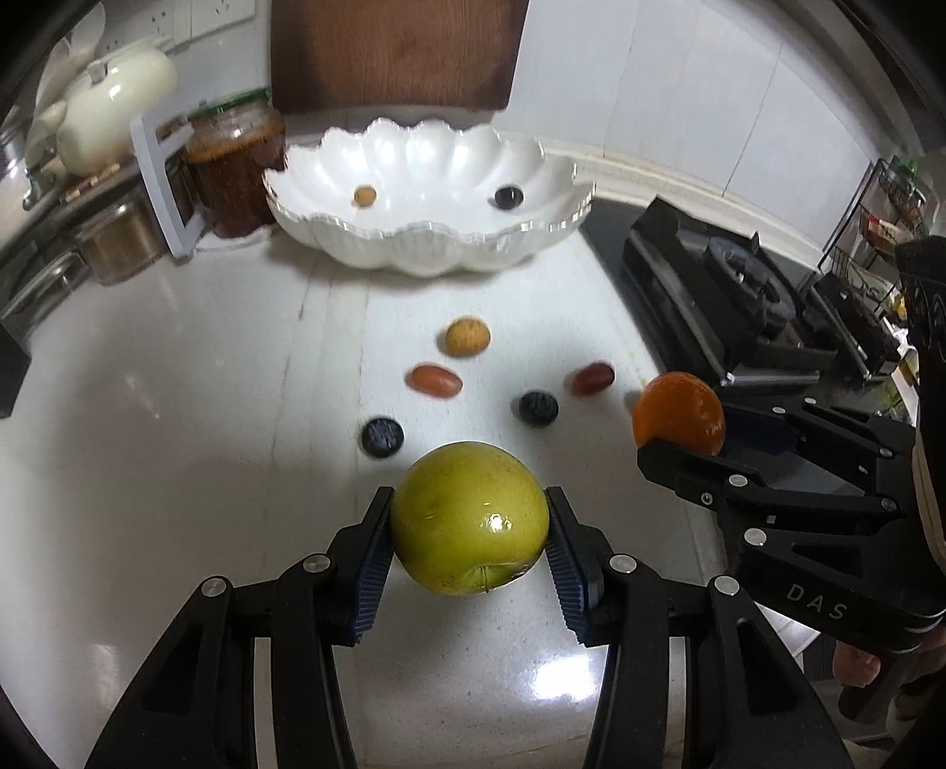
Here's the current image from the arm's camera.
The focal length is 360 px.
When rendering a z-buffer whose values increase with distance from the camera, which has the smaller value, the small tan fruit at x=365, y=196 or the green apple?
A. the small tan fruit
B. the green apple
B
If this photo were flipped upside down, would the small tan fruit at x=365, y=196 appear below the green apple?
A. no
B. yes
B
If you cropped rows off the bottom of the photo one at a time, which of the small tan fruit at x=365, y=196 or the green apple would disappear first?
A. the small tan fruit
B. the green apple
B
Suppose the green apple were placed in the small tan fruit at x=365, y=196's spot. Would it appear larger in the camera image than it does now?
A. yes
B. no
B
